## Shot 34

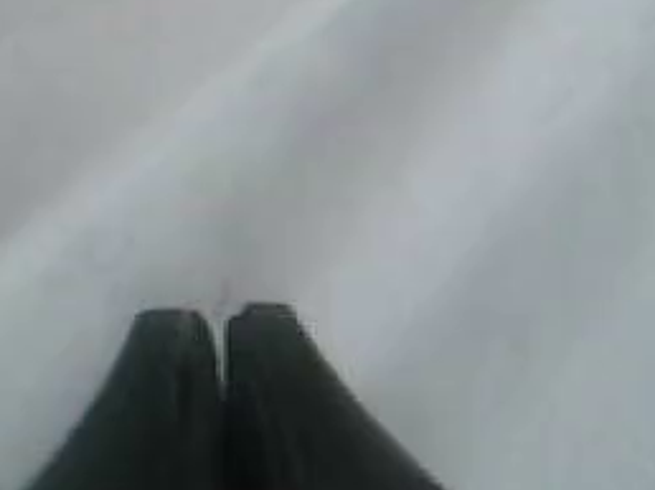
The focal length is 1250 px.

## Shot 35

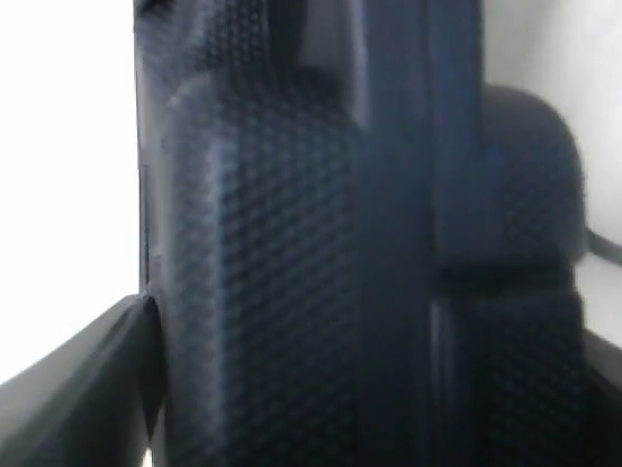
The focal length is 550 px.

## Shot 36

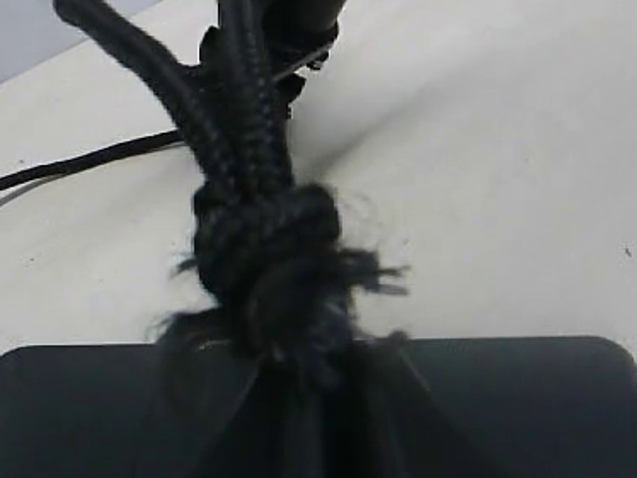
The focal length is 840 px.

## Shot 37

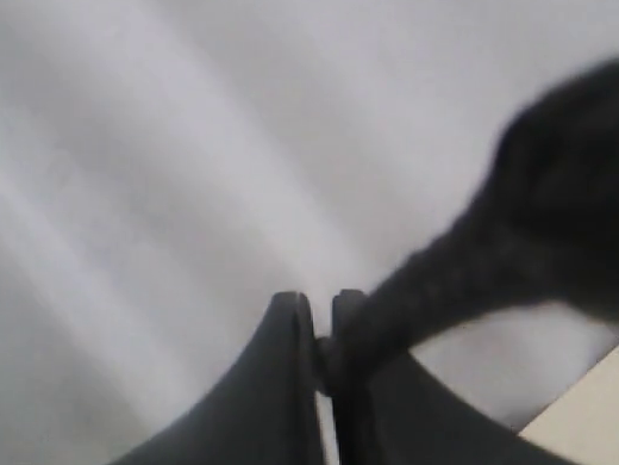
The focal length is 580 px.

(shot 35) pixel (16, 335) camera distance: 0.377 m
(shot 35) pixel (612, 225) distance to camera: 0.206 m
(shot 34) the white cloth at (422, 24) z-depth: 0.782 m
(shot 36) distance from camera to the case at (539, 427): 0.245 m
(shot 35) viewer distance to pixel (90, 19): 0.329 m
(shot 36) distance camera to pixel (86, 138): 0.512 m
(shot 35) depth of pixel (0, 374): 0.387 m
